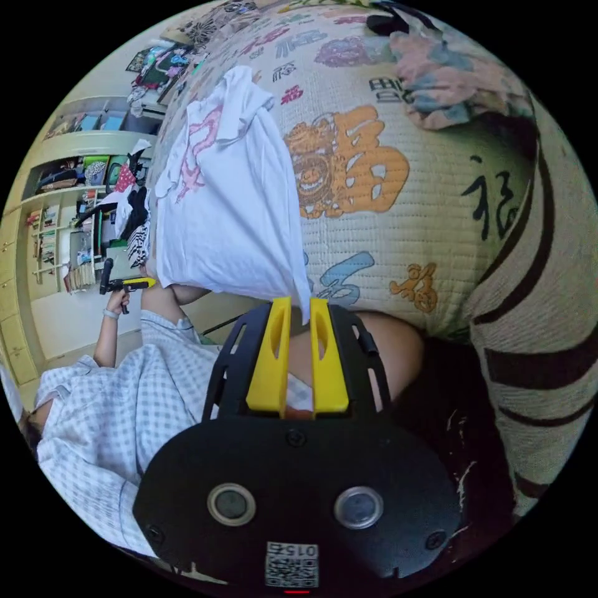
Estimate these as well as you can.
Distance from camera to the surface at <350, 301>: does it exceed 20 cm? yes
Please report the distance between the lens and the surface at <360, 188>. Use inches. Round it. 7 in or so.
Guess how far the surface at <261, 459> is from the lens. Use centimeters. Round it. Approximately 4 cm.
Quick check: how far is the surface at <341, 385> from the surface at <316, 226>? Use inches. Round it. 9 in or so.
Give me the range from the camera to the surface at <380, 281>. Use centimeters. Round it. I'd say 22 cm.
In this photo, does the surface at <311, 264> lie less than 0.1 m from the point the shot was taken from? no
